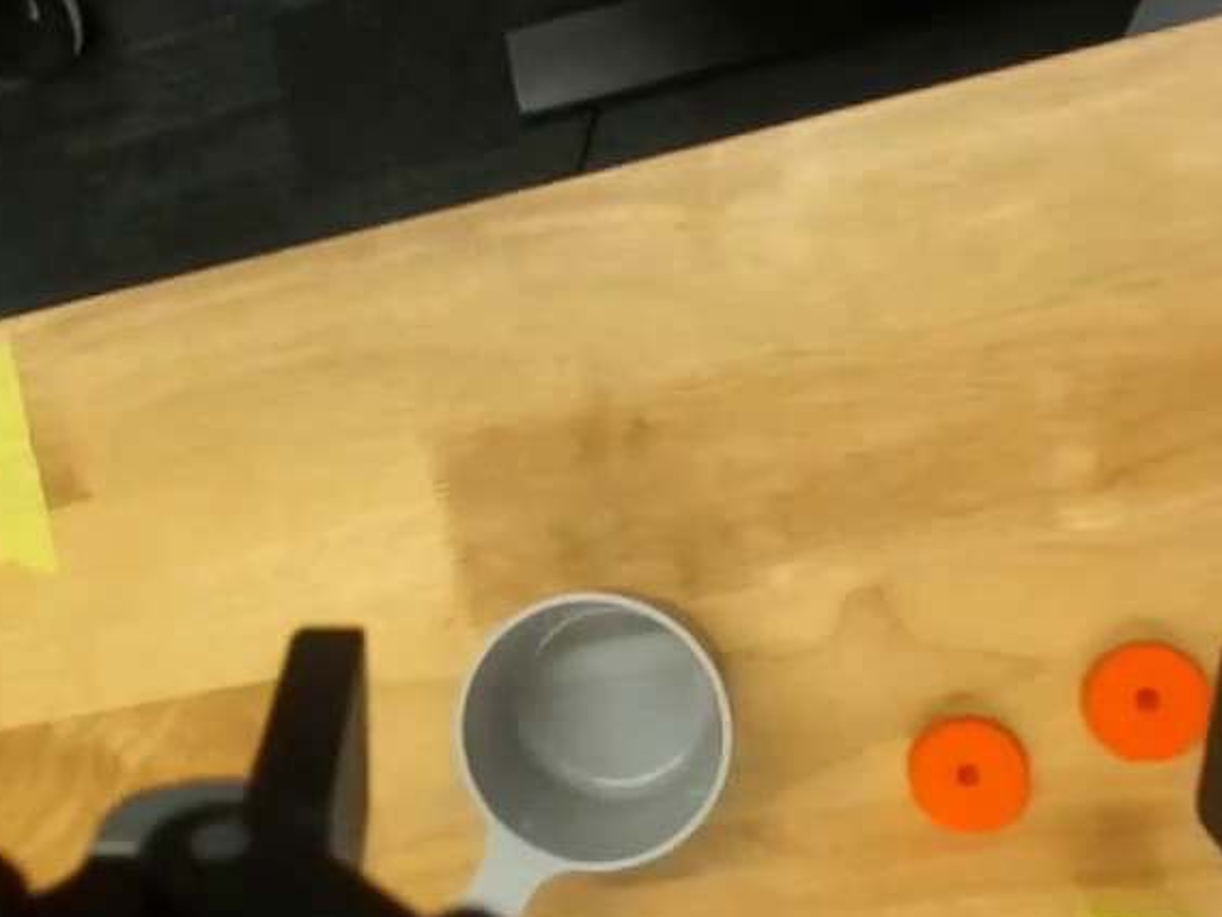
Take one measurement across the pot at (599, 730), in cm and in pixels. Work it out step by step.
Real size ≈ 9.5 cm
Edges: (581, 592), (605, 873)
Size in the image = √((605 - 581)² + (873 - 592)²) = 282 px
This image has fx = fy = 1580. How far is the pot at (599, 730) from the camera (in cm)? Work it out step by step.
Depth = focal length × real size / size in the image = 1580 × 9.5 / 282 = 53.2 cm
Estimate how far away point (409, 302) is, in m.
0.550
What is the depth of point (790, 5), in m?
1.188
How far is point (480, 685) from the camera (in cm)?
50.5
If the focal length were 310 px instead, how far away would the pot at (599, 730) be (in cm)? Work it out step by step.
Depth = focal length × real size / size in the image = 310 × 9.5 / 282 = 10.4 cm
